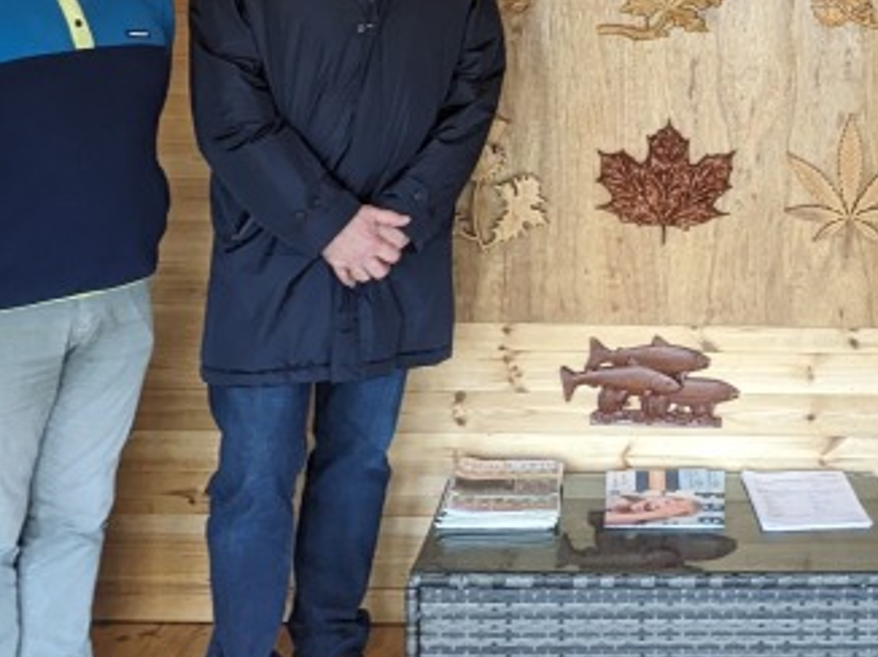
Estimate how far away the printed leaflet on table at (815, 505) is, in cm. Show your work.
Edges: (741, 473), (872, 525)
True size ≈ 29.2 cm
Apparent size = √((872 - 741)² + (525 - 473)²) = 141 px
Focal length ≈ 1560 px
Depth = focal length × true size / apparent size = 1560 × 29.2 / 141 = 323.1 cm
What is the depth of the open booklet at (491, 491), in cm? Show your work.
Edges: (443, 494), (562, 496)
True size ≈ 24.2 cm
Apparent size = √((562 - 443)² + (496 - 494)²) = 119 px
Depth = focal length × true size / apparent size = 1560 × 24.2 / 119 = 317.2 cm
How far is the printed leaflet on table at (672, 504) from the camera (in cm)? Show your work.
Edges: (604, 498), (725, 500)
True size ≈ 25.2 cm
Apparent size = √((725 - 604)² + (500 - 498)²) = 121 px
Depth = focal length × true size / apparent size = 1560 × 25.2 / 121 = 324.9 cm
